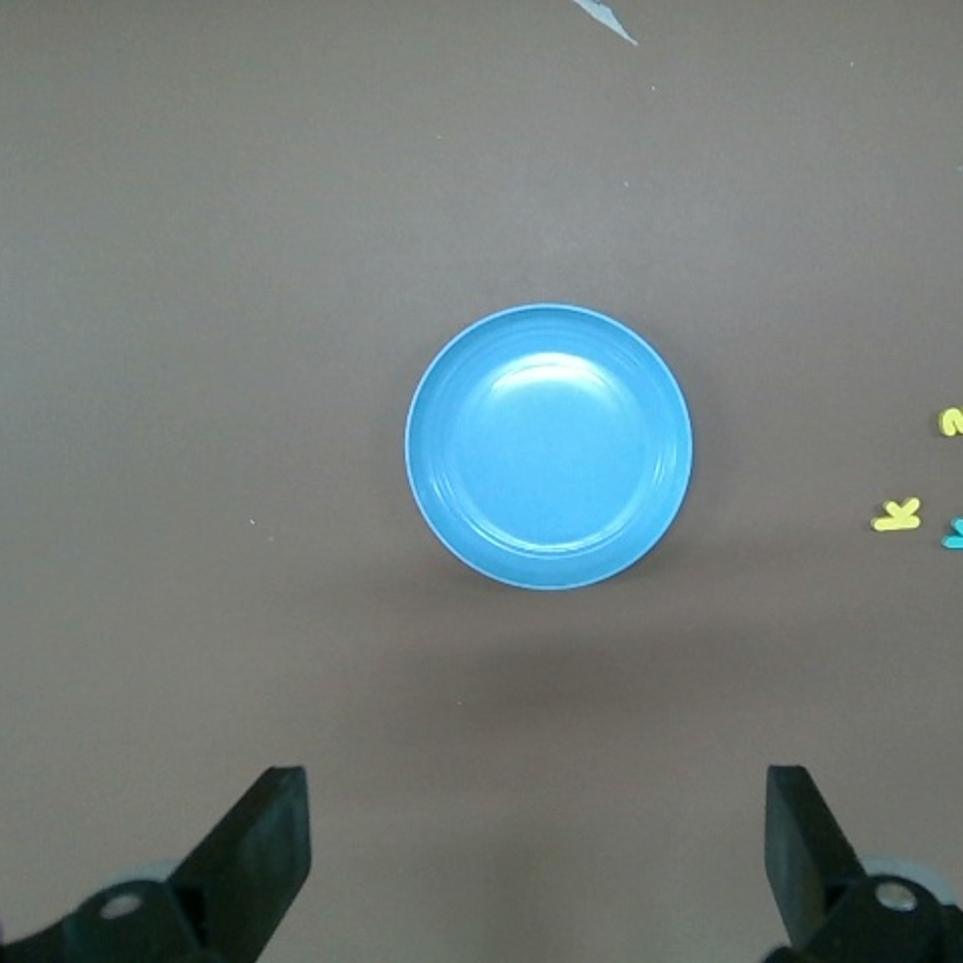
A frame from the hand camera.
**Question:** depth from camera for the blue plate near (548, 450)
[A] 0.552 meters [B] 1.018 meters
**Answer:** [A] 0.552 meters

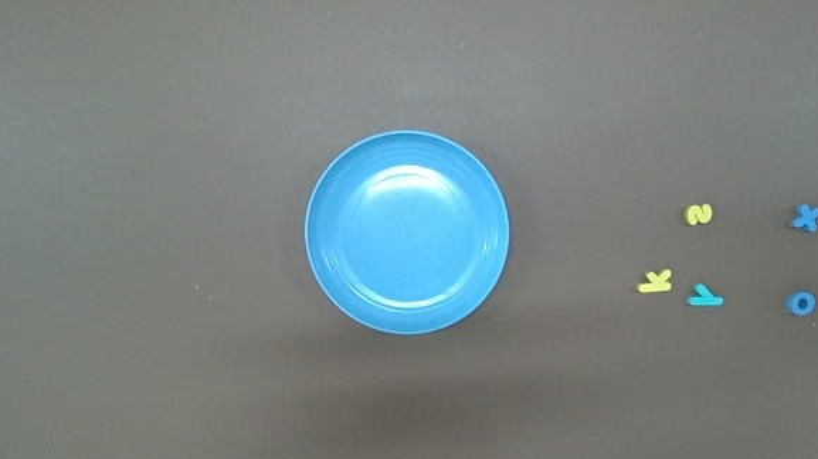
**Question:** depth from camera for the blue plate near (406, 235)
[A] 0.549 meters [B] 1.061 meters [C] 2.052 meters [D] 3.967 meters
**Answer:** [A] 0.549 meters

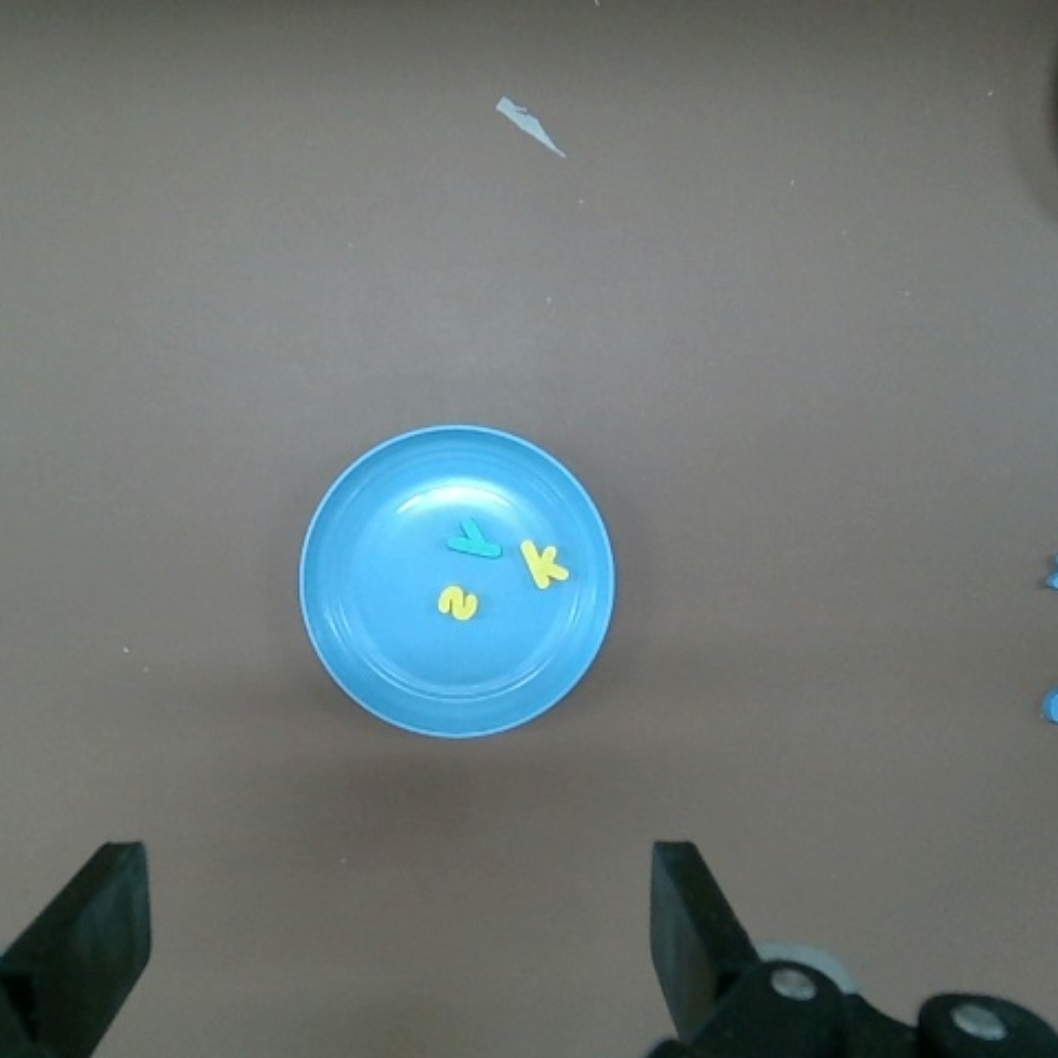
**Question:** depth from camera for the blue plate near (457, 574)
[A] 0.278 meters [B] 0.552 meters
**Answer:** [B] 0.552 meters

